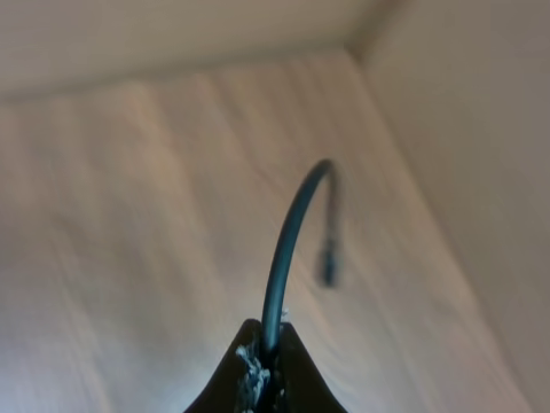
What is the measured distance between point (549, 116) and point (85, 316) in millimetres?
599

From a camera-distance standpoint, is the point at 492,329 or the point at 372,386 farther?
the point at 492,329

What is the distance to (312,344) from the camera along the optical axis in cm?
50.2

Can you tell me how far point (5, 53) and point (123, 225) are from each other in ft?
0.821

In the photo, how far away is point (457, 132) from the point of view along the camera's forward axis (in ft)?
1.823

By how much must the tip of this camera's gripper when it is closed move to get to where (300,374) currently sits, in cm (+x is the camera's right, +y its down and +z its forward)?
(0.6, -0.4, -3.0)

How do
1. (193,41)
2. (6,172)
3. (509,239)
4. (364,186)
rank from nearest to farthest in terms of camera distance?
(6,172) → (509,239) → (193,41) → (364,186)

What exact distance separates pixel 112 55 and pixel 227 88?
0.176m

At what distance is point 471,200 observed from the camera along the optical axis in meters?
0.562

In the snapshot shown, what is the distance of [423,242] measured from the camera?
0.610 m

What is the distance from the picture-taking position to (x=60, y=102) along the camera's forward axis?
0.523 m

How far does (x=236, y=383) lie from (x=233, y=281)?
44.9 centimetres

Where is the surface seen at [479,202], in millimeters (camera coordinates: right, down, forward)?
(303, -6, 550)

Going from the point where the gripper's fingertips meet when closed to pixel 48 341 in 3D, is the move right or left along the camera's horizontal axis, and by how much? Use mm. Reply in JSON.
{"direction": "left", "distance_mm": 258}

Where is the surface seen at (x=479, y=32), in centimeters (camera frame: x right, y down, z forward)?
(26.9, -22.8, 48.8)

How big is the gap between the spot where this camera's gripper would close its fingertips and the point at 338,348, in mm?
454

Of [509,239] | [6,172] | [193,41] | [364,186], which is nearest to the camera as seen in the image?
[6,172]

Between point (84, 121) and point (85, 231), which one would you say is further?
point (84, 121)

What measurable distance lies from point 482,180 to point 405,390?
31.8cm

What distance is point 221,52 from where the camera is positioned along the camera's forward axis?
614 millimetres

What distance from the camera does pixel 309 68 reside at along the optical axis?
26.55 inches

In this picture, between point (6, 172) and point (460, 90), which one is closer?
point (6, 172)

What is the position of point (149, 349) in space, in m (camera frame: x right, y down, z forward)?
(-0.152, 0.173, 0.447)

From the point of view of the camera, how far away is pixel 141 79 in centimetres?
57.2

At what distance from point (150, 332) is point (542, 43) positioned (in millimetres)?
571

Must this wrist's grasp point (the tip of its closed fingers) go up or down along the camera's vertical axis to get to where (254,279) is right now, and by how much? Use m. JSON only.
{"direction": "down", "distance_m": 0.066}

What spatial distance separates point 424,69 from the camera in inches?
22.88
